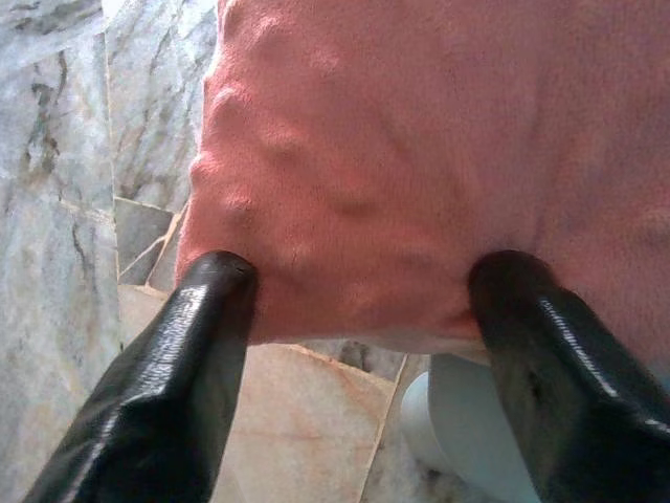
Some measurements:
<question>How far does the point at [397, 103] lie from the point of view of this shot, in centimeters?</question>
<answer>Approximately 9.1 cm</answer>
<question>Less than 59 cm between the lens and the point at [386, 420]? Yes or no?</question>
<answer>Yes</answer>
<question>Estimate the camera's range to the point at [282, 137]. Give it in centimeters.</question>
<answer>Approximately 9.9 cm</answer>
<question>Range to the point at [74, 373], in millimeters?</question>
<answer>Approximately 514 mm</answer>
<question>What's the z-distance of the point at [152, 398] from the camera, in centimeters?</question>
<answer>Approximately 5.7 cm</answer>
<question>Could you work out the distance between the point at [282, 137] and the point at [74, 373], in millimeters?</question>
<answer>Approximately 546 mm</answer>
